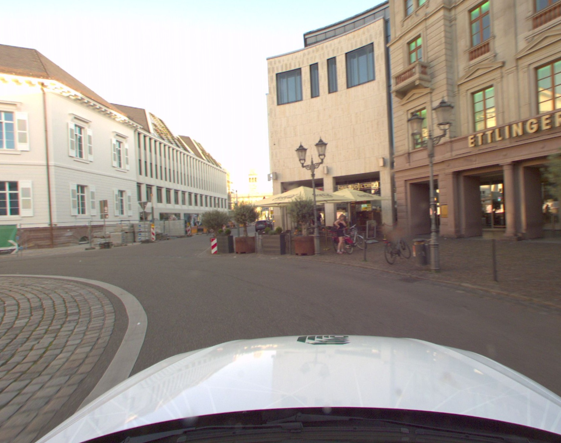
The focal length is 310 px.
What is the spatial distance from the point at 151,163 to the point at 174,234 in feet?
39.9

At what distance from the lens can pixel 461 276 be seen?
7079mm

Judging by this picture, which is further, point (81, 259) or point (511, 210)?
point (81, 259)

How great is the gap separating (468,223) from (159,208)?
39294 millimetres

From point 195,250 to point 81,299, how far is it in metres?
12.3

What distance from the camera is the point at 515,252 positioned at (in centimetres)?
925

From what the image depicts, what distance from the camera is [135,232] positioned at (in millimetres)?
29934

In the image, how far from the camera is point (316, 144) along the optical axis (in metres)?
11.9

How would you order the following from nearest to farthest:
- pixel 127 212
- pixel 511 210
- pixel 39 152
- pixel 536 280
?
pixel 536 280
pixel 511 210
pixel 39 152
pixel 127 212

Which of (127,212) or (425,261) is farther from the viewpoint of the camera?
(127,212)

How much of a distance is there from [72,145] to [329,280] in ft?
98.0

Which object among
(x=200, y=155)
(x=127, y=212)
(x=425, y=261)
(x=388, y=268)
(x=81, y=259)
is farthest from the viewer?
(x=200, y=155)

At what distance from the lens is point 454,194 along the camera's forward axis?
1496 cm

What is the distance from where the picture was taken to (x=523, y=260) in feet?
26.0

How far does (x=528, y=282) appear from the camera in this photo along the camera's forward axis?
19.1 ft

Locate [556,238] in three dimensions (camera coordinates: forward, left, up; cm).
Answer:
(1129, -1107, -69)

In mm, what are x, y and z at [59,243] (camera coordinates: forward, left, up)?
(27597, 17385, -1702)

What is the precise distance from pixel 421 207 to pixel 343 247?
27.3ft

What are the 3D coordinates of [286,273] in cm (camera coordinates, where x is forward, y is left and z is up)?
(876, -21, -141)

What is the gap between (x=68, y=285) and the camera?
27.8ft

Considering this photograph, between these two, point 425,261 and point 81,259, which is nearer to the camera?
point 425,261

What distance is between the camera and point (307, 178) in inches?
934

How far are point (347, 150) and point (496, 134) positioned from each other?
10.3 metres
